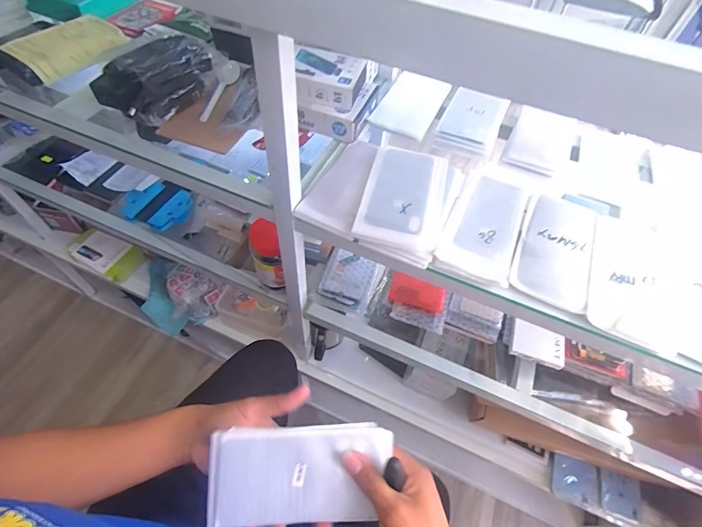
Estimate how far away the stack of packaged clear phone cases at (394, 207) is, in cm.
45.5
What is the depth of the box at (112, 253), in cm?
95.8
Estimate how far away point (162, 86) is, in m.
0.48
